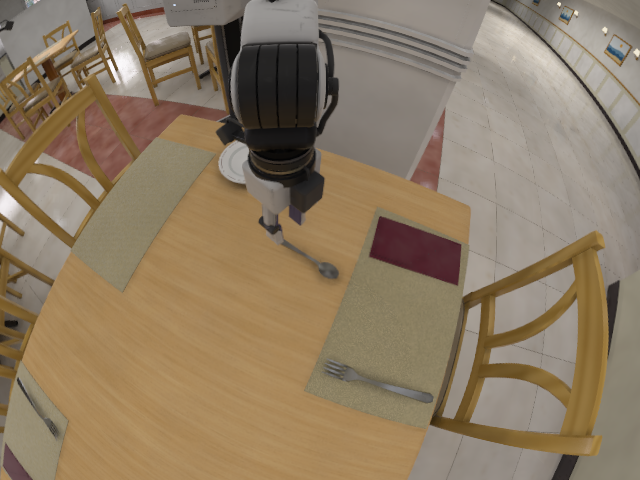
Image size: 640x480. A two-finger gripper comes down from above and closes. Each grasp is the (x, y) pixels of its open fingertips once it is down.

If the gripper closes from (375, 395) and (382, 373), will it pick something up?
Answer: Yes

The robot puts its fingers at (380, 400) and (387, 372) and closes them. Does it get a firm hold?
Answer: Yes

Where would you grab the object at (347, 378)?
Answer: [[377, 394], [384, 375]]

